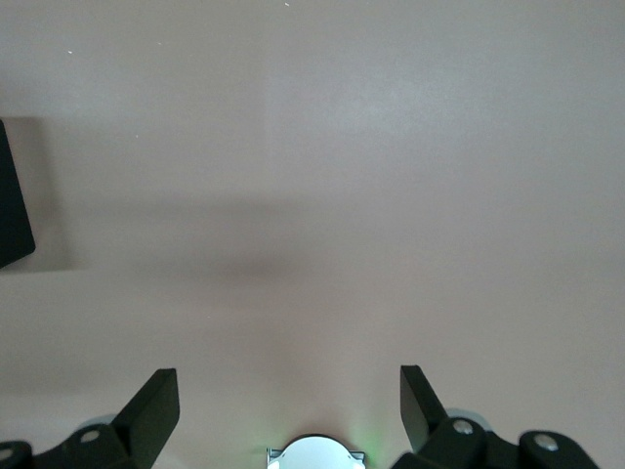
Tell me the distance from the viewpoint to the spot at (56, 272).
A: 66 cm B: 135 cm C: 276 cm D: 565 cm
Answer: A
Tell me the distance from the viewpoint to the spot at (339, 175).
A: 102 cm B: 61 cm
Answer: B
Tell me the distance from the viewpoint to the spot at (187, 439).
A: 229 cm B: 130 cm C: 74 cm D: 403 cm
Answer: C
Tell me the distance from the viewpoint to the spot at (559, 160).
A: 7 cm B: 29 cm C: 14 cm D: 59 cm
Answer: D
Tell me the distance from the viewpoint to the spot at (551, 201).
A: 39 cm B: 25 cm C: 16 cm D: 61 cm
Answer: D
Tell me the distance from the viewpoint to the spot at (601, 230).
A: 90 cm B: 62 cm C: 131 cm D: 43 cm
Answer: B
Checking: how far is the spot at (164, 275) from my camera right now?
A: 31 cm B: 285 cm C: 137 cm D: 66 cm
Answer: D
